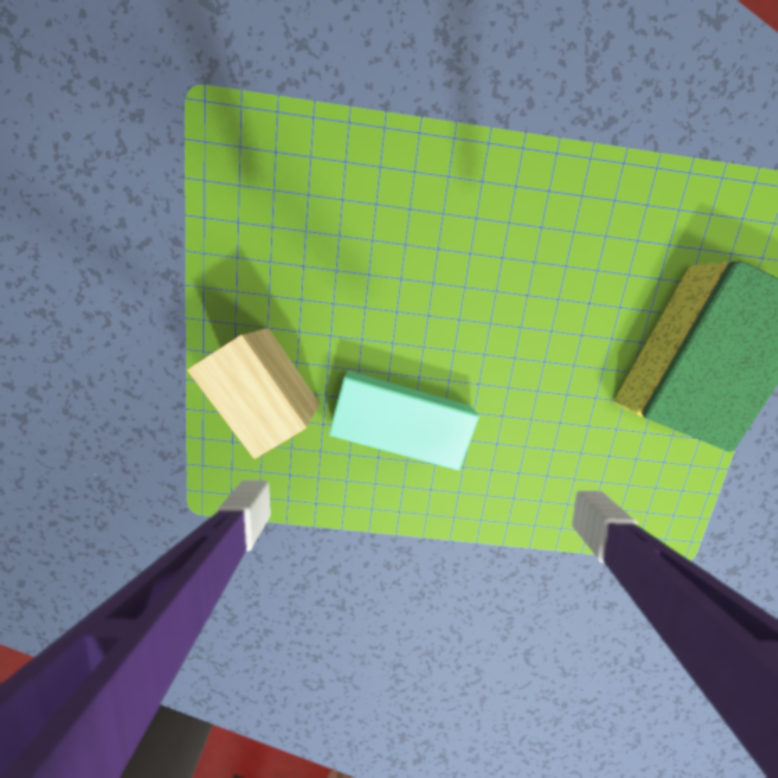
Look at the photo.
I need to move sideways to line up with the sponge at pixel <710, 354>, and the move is 15 centimetres to the right.
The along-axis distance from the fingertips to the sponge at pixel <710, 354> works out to 9 centimetres.
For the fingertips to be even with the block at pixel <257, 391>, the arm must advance 7 centimetres.
